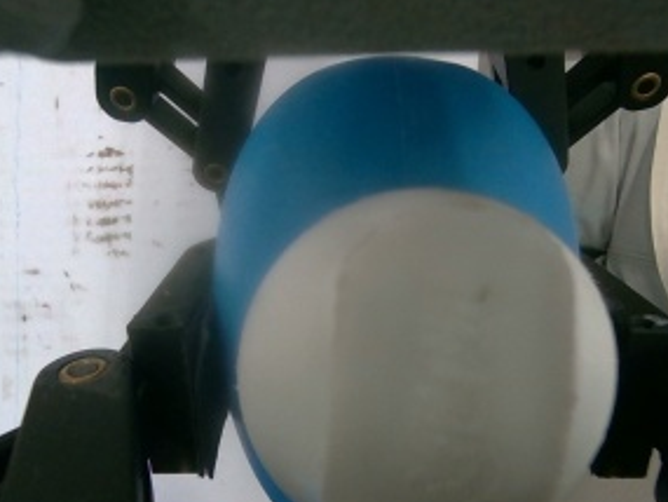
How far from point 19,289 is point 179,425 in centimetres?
32.3

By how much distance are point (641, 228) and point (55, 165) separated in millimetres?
474

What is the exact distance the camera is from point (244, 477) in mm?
341

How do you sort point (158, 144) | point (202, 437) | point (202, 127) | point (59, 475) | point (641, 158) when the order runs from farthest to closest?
point (641, 158) → point (158, 144) → point (202, 127) → point (202, 437) → point (59, 475)

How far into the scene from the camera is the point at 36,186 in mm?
334

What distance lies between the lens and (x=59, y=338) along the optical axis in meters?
0.337

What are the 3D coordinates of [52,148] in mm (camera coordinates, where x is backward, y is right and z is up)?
(-333, -186, 68)

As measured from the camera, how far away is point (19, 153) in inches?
13.11

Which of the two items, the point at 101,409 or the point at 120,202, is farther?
the point at 120,202

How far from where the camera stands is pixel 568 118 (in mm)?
104

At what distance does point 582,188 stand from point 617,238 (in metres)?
0.062

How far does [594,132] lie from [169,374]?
0.456 meters

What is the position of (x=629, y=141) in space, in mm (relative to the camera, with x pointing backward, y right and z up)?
(-439, 255, 94)

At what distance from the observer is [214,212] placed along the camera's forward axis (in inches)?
13.15

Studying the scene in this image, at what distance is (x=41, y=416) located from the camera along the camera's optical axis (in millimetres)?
61

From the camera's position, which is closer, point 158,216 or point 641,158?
point 158,216

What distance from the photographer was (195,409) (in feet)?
0.242

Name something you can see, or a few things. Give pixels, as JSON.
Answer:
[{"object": "bottle", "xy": [397, 327]}]
